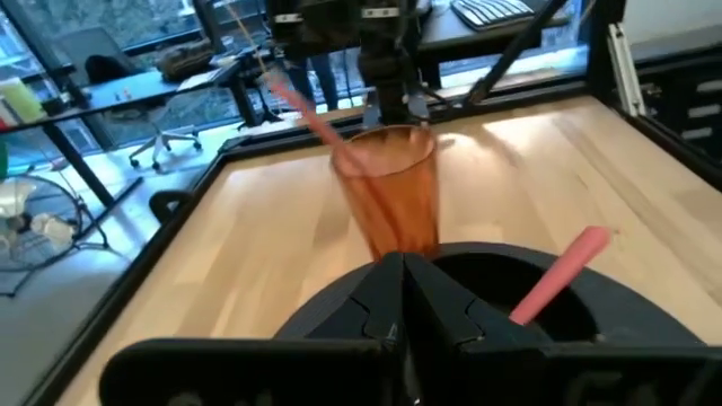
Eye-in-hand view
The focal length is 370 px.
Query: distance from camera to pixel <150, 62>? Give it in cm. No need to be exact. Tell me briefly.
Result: The distance from the camera to pixel <150, 62> is 310 centimetres.
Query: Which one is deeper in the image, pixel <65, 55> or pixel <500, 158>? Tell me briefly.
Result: Of pixel <500, 158> and pixel <65, 55>, the one farther from the camera is pixel <65, 55>.
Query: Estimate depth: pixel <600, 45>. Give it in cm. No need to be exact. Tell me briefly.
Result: Pixel <600, 45> appears at a camera distance of 60 centimetres.
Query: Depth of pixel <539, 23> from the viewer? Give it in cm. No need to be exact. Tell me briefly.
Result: The distance from the camera to pixel <539, 23> is 58 centimetres.
